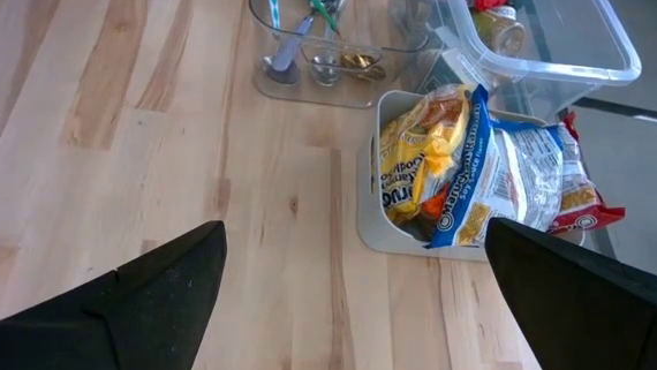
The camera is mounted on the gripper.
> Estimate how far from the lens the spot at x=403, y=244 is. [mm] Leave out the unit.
332
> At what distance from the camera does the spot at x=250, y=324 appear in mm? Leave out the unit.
312
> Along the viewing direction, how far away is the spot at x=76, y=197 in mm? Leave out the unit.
317
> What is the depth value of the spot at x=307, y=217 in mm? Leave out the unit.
362
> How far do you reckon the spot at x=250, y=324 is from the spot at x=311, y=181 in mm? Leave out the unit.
144
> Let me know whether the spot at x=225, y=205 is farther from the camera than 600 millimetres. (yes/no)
No.
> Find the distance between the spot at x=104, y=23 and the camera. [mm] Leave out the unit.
391
